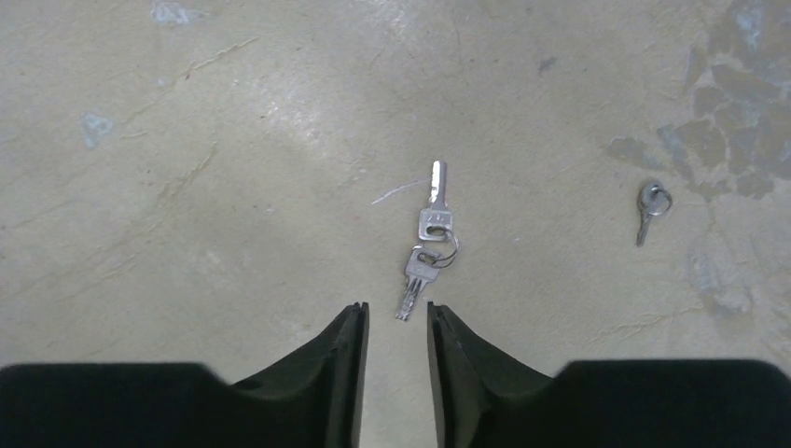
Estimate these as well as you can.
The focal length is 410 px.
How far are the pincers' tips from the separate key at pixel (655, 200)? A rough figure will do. 156 mm
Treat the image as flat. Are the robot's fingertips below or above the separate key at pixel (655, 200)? below
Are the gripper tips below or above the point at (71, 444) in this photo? above
